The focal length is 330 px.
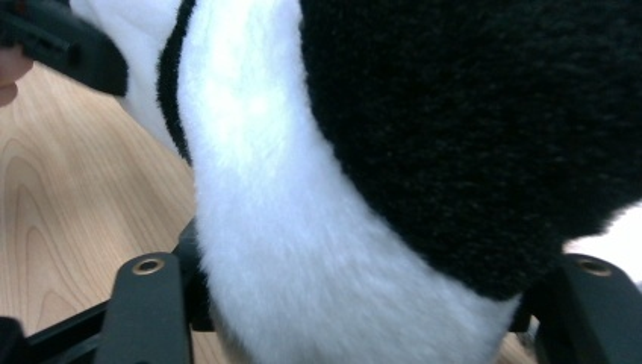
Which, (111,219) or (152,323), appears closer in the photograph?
(152,323)

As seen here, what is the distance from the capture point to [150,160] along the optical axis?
27.4 cm

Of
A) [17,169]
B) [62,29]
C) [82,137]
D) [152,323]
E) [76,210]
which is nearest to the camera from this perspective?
[152,323]

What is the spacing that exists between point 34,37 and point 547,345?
0.20 metres

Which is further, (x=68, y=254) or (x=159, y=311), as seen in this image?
(x=68, y=254)

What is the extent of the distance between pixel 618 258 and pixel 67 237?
371 millimetres

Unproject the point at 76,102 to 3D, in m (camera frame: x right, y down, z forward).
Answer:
(-0.246, -0.080, 0.329)

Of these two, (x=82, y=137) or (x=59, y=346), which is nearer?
(x=59, y=346)

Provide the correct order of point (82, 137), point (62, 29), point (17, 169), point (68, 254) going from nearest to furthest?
point (62, 29), point (68, 254), point (17, 169), point (82, 137)

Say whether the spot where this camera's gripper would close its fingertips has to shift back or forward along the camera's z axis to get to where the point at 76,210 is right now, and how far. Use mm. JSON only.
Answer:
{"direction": "forward", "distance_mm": 127}

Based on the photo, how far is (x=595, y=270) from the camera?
0.08 m

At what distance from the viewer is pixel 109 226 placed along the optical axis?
9.03 inches

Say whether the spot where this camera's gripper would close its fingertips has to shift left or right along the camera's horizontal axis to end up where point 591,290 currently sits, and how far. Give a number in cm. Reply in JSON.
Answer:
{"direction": "right", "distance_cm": 4.9}

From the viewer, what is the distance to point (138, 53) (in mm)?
131

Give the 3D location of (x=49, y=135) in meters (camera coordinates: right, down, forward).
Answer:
(-0.245, -0.041, 0.295)

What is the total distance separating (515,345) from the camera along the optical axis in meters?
0.18

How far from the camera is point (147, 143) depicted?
288mm

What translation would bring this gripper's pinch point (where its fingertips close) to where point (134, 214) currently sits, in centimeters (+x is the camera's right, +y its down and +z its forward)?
(-14.3, 1.7, 12.4)

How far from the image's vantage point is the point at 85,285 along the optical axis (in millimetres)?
200

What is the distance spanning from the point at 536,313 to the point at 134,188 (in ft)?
0.86

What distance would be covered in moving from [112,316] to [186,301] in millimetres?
16

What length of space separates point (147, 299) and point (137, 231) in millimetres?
184

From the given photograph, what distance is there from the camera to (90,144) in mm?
287

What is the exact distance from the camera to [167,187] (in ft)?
0.83

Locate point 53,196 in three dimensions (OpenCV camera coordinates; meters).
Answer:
(-0.202, 0.011, 0.248)

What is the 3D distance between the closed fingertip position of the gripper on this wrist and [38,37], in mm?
133

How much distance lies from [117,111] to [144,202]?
0.13m
